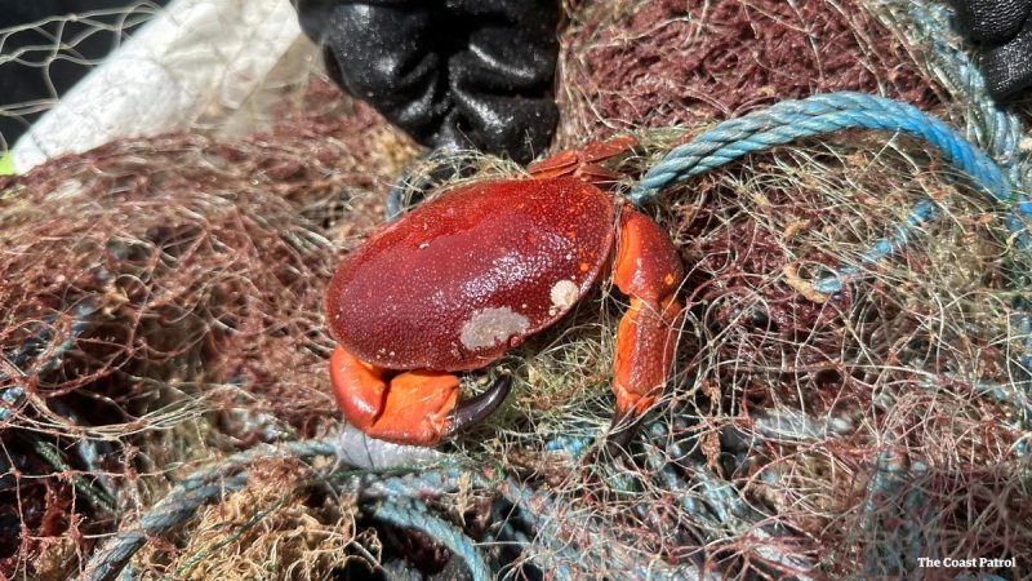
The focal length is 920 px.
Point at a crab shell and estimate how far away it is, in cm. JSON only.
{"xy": [471, 273], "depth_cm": 37.6}
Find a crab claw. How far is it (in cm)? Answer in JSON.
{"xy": [406, 400], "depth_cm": 40.3}
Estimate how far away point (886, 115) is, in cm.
36.5
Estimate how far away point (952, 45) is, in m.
0.389
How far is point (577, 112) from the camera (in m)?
0.473
